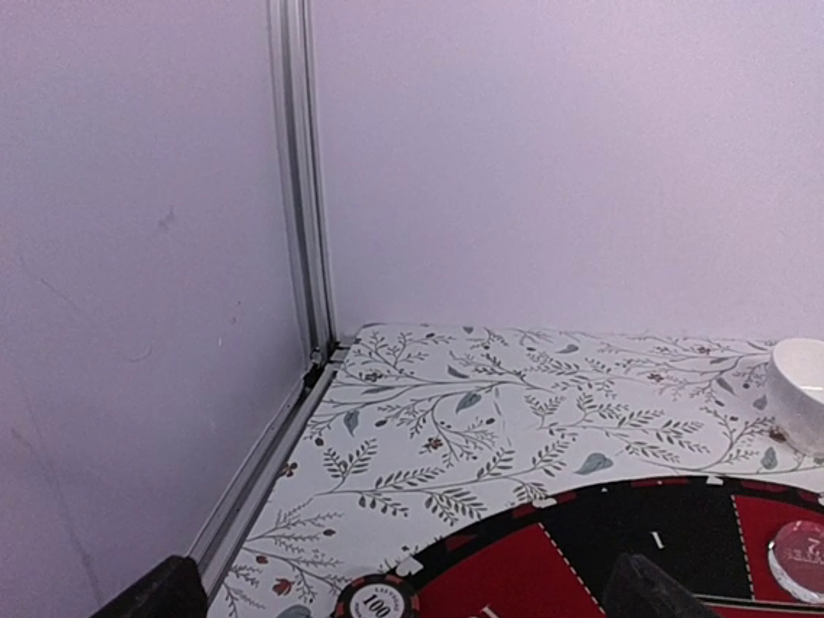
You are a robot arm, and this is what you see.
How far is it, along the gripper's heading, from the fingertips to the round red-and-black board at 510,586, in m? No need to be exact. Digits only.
0.10

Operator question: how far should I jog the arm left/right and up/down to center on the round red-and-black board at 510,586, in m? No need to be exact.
right by 0.06, then down by 0.14

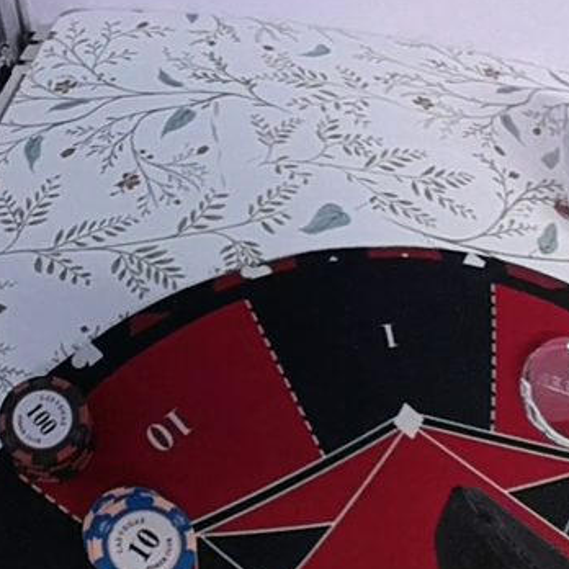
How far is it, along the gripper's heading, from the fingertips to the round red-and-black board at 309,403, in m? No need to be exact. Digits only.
0.13

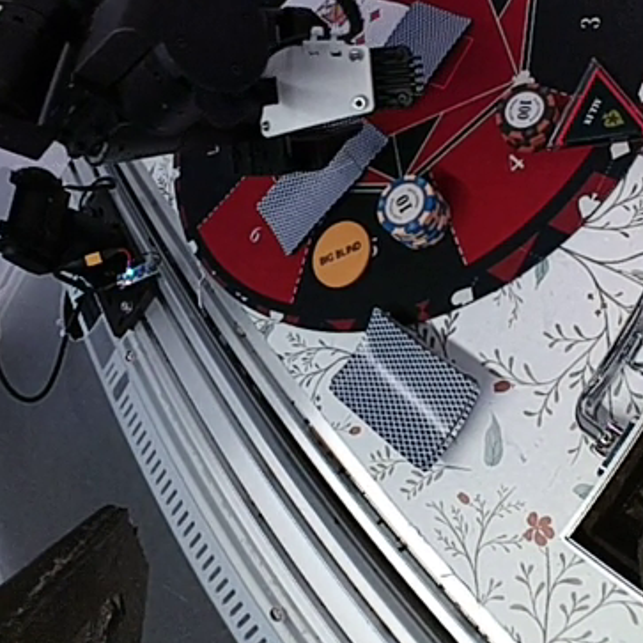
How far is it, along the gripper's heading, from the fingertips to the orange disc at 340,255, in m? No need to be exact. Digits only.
0.32

